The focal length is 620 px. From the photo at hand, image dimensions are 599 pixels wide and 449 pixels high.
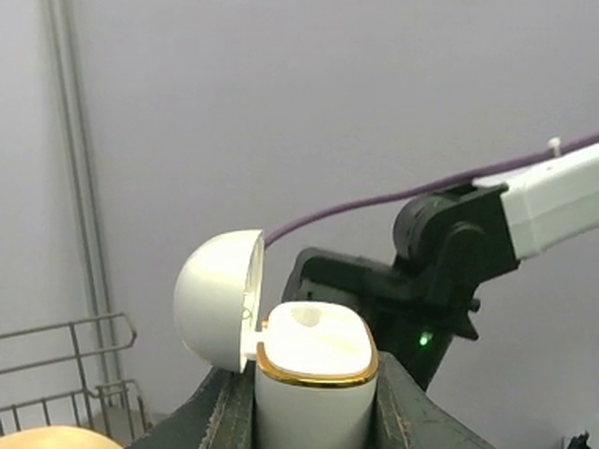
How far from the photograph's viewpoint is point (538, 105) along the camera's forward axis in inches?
28.97

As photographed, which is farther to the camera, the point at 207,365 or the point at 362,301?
the point at 207,365

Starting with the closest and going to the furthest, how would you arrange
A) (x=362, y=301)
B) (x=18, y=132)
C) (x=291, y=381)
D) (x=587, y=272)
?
(x=291, y=381) → (x=362, y=301) → (x=587, y=272) → (x=18, y=132)

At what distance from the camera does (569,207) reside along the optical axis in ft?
1.319

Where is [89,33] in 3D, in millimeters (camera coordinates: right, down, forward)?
(-309, -279, 959)

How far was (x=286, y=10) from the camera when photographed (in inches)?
32.95

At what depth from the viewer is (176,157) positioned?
0.933 m

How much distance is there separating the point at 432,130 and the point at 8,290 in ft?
2.012

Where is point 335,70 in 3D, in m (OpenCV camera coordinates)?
(0.048, -0.197, 0.823)

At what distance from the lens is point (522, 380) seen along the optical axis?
78.5 cm

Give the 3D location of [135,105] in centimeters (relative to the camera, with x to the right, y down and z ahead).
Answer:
(-24.1, -17.4, 94.7)

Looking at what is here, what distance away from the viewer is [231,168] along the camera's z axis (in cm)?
90.1

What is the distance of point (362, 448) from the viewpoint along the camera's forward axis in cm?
11.1

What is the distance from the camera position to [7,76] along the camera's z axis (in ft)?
2.913

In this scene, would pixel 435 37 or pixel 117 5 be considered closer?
pixel 435 37

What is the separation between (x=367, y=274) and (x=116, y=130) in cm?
67.2

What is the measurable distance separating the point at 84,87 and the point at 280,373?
957 millimetres

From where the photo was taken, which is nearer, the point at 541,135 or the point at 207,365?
the point at 541,135

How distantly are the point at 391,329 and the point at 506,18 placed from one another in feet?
1.605

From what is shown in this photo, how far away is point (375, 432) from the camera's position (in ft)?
0.357

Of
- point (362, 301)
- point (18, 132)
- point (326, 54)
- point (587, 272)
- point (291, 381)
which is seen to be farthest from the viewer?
point (18, 132)

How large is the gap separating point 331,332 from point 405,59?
28.25 inches

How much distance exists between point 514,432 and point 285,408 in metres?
0.793
